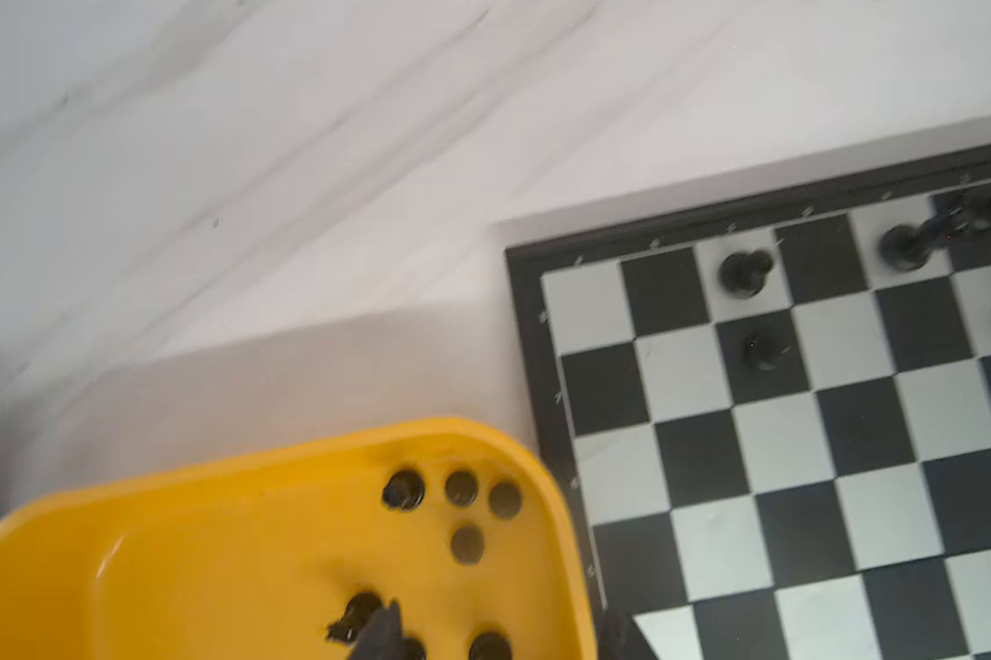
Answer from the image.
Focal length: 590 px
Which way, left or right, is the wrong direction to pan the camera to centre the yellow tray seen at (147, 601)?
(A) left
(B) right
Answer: B
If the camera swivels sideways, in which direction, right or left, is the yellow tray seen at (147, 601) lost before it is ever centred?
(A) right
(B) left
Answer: A
